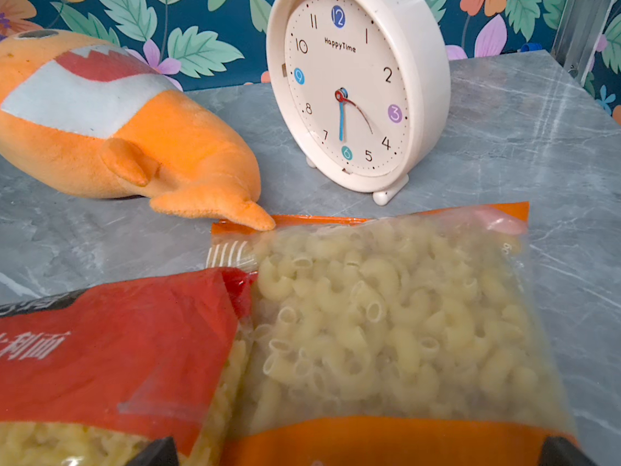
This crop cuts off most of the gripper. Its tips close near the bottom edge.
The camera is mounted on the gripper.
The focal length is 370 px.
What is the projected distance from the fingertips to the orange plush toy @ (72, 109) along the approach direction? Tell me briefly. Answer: Approx. 17.0 centimetres.
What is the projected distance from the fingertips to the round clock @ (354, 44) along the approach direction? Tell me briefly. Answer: Approx. 17.0 centimetres.
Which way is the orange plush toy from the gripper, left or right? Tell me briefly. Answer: Pretty sure it's left.
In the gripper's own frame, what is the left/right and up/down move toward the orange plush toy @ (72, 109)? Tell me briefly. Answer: Shift 16.6 centimetres left and 5.7 centimetres up.
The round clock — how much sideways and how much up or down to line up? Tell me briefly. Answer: The offset is 0.2 centimetres right and 8.9 centimetres up.
